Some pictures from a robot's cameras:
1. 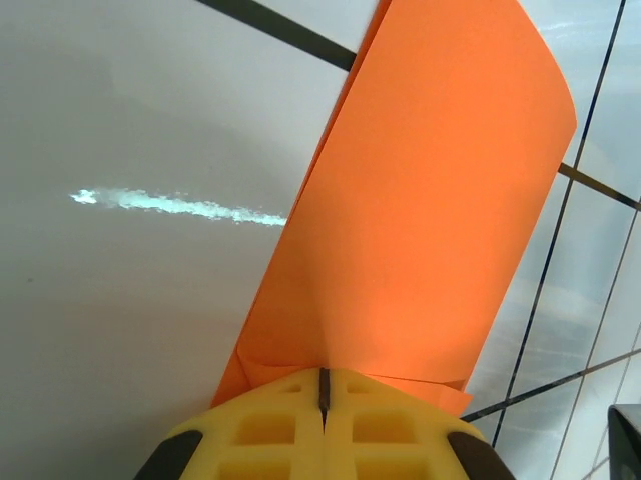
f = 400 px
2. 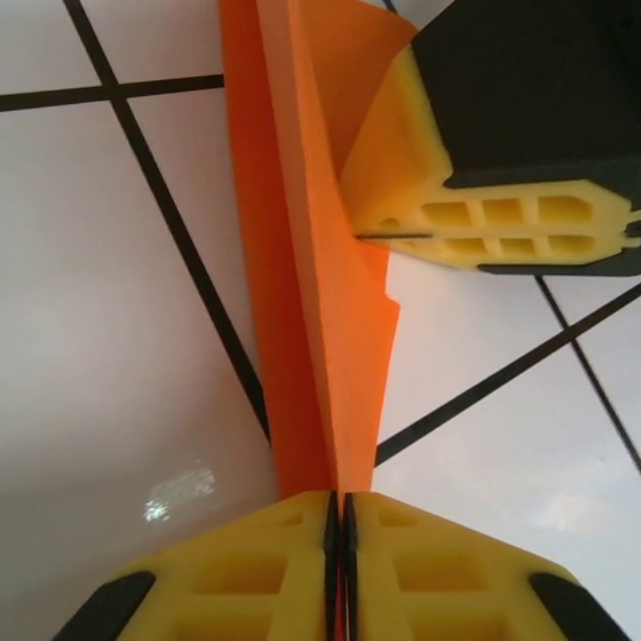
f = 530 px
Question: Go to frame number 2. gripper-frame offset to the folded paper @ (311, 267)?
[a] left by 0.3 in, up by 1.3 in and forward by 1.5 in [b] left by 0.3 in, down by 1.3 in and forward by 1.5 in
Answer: a

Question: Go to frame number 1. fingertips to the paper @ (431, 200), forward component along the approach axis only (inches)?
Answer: 1.2 in

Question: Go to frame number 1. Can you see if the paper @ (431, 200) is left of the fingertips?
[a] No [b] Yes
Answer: a

